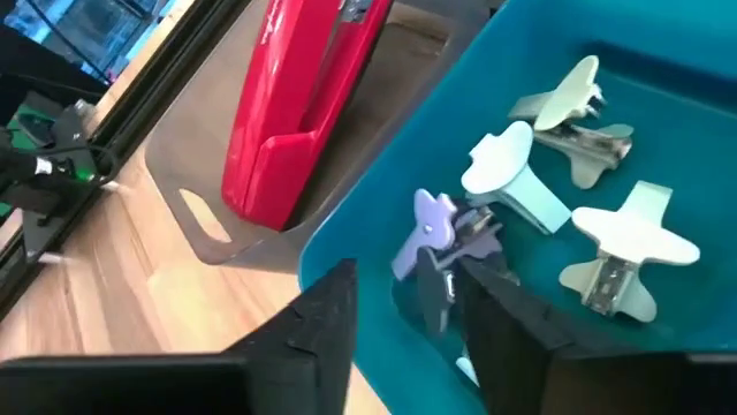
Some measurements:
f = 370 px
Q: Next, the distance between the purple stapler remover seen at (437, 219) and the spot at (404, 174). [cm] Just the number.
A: 2.8
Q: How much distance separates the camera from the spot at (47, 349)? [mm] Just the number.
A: 367
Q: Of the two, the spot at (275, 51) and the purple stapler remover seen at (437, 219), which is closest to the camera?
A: purple stapler remover seen at (437, 219)
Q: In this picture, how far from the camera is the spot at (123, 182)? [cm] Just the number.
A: 41.4
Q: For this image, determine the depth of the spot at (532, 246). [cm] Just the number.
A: 17.8
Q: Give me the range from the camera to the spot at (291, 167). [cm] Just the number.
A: 23.0
